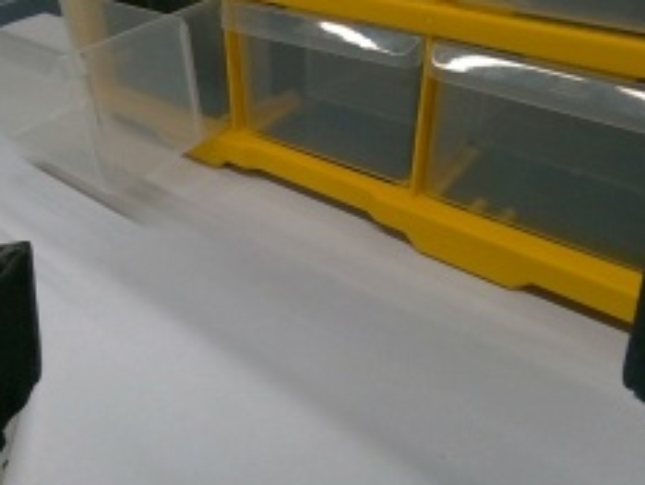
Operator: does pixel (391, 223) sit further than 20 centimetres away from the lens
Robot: yes
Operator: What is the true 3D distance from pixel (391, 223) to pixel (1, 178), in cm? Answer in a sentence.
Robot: Measured in 3D, the distance from pixel (391, 223) to pixel (1, 178) is 24.5 centimetres.
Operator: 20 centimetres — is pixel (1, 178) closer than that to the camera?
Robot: no
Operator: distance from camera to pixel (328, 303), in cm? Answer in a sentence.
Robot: In camera coordinates, pixel (328, 303) has a depth of 27.7 centimetres.
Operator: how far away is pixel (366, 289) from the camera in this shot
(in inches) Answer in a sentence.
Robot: The range from the camera to pixel (366, 289) is 11.2 inches.
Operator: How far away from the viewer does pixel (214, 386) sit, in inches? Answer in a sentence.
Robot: Pixel (214, 386) is at a depth of 9.5 inches.
